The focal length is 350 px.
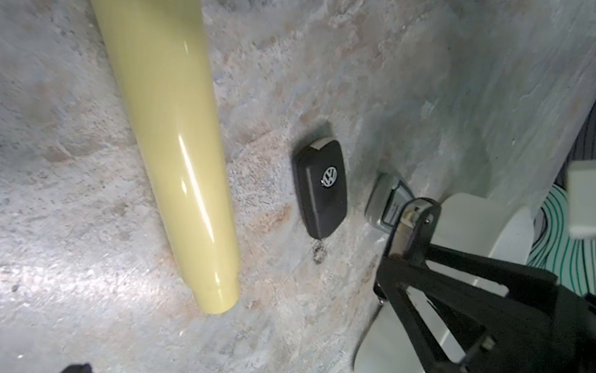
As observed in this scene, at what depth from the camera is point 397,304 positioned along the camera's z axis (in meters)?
0.209

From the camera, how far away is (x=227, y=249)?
0.159m

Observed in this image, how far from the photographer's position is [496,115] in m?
0.409

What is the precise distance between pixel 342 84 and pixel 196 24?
12.1 centimetres

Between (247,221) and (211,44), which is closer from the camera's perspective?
(211,44)

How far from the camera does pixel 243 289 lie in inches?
8.64

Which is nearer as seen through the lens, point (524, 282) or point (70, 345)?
point (70, 345)

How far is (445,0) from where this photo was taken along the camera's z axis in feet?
0.876

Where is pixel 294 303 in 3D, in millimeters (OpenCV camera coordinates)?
(-4, 83, 265)

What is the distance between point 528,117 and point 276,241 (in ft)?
1.389

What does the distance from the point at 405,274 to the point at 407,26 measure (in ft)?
0.505

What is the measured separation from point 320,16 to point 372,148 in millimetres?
105

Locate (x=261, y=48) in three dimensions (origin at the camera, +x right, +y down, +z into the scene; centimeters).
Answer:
(-1.9, -6.4, 16.9)

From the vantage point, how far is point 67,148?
0.123 metres

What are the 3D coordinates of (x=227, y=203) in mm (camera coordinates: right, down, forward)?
(-33, 7, 153)

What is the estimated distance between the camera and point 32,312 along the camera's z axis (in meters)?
0.133

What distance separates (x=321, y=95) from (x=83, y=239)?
5.75 inches

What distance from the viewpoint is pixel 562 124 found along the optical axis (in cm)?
61.7

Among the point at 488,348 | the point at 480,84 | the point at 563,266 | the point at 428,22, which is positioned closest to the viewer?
the point at 488,348

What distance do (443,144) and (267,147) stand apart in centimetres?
21.4

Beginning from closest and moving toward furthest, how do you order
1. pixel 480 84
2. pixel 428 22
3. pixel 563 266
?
pixel 428 22, pixel 480 84, pixel 563 266

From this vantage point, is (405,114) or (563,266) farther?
(563,266)

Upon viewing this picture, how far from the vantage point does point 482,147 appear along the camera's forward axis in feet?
1.356
